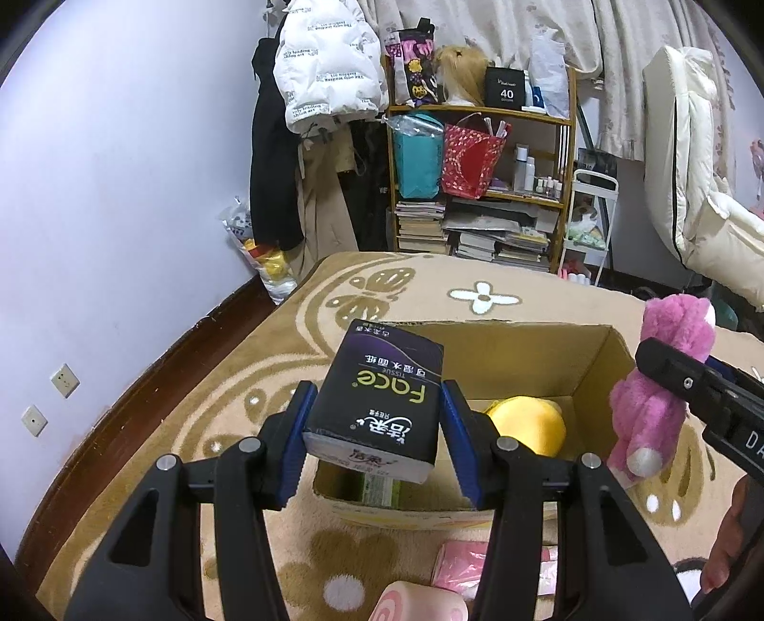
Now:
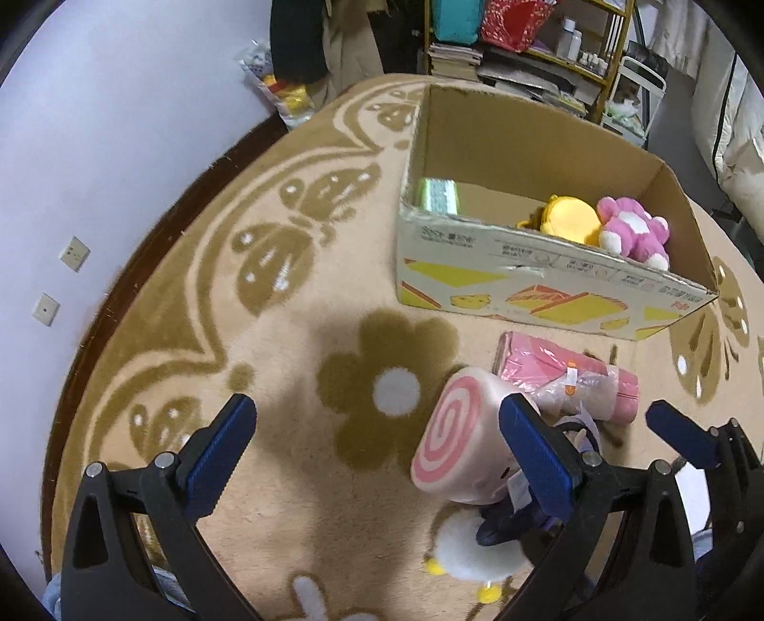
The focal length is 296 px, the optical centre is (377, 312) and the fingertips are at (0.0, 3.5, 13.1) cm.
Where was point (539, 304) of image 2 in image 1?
[464, 525]
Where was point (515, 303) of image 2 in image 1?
[443, 526]
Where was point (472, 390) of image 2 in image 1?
[397, 602]
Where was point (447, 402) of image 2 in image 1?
[380, 608]
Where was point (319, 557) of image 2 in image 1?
out of view
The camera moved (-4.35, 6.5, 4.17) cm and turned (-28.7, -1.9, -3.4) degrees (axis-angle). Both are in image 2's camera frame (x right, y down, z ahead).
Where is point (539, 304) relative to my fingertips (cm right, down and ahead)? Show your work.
In image 1: (464, 525)
Lens distortion: large, but it mostly cancels out here
With the camera's turn undone = (464, 525) rotated by (28.7, 1.9, 3.4) degrees = (451, 353)
Disparity in x = 451 − 539 = -88 px
Pixels from centre = 451 − 377 = 74 px
Depth = (focal length × move right − pixels from centre × move ahead) ÷ disparity = (296 × (-4.35) − 74 × 4.17) ÷ (-88) = (-1287.6 − 308.58) ÷ (-88) = -1596.18 ÷ (-88) = 18.1 cm
Right of the camera ≈ 11.1 cm
Down from the camera ≈ -0.6 cm
Offset = (right, down, depth) − fingertips = (11.1, -0.6, 18.1) − (0.0, 3.5, 13.1) = (11.1, -4.1, 5.0) cm
Between the fingers? no
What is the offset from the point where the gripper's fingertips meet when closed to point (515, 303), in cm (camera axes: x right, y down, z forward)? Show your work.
In image 1: (443, 526)
Lens distortion: large, but it mostly cancels out here
With the camera's turn undone = (443, 526) rotated by (28.7, 1.9, 3.4) degrees = (434, 353)
Disparity in x = 434 − 515 = -81 px
Pixels from centre = 434 − 377 = 57 px
Depth = (focal length × move right − pixels from centre × move ahead) ÷ disparity = (296 × (-4.35) − 57 × 4.17) ÷ (-81) = (-1287.6 − 237.69) ÷ (-81) = -1525.29 ÷ (-81) = 18.8 cm
Right of the camera ≈ 9.5 cm
Down from the camera ≈ -0.6 cm
Offset = (right, down, depth) − fingertips = (9.5, -0.6, 18.8) − (0.0, 3.5, 13.1) = (9.5, -4.1, 5.7) cm
Between the fingers? no
